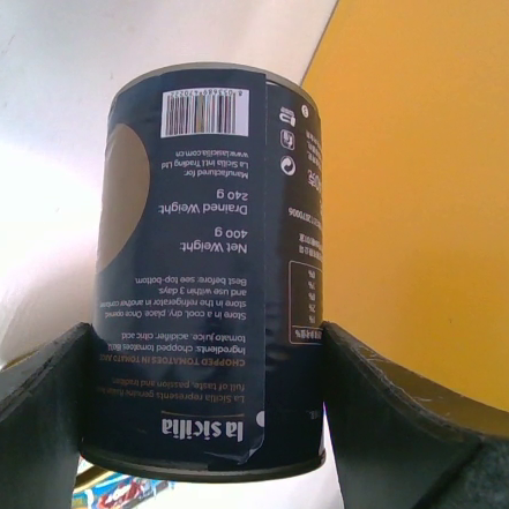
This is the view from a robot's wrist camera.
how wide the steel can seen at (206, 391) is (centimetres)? 6.3 centimetres
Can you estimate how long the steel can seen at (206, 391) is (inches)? 4.2 inches
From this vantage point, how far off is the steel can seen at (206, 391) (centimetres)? 10.6 centimetres
